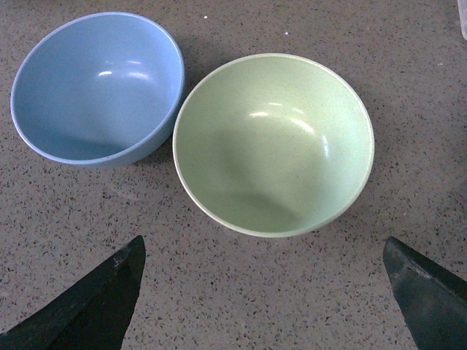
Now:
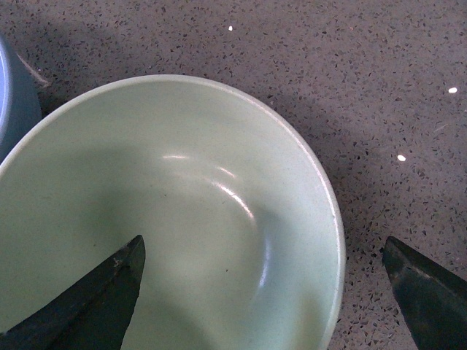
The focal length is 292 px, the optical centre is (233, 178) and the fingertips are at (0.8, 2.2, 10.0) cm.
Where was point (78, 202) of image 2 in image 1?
[209, 134]
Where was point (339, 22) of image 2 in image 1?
[359, 25]
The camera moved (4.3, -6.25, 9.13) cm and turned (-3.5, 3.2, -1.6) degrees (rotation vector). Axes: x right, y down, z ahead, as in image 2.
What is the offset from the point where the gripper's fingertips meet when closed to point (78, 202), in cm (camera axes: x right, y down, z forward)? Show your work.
Match in image 1: (209, 134)
Lens distortion: small
Without the rotation = (209, 134) rotated by (3.5, -3.2, 1.6) degrees = (194, 114)
Disparity in x = 194 − 78 = 116 px
Pixels from centre = 194 − 233 = -39 px
Depth = (focal length × move right − pixels from centre × move ahead) / disparity = (292 × 4.3 − (-39) × 9.13) / 116 = (1255.6 − (-356.07)) / 116 = 1611.67 / 116 = 13.9 cm
Right of the camera = (x − centre x) × depth / focal length = (78 − 233) × 13.9 / 292 = -7.4 cm
Down from the camera = (y − centre y) × depth / focal length = (202 − 178) × 13.9 / 292 = 1.1 cm
From the fingertips = (right, down, depth) − fingertips = (-7.4, 1.1, 13.9) − (0.8, 2.2, 10.0) = (-8.2, -1.1, 3.9) cm
Between the fingers? no
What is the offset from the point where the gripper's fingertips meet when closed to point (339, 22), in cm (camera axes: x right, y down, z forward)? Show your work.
Match in image 1: (359, 25)
Lens distortion: small, but the shift is too small to rely on once the turn is undone
Estimated depth ≈ 19.0 cm
Right of the camera ≈ 7.0 cm
Down from the camera ≈ -10.3 cm
From the fingertips = (right, down, depth) − fingertips = (7.0, -10.3, 19.0) − (0.8, 2.2, 10.0) = (6.2, -12.5, 9.0) cm
Between the fingers? no
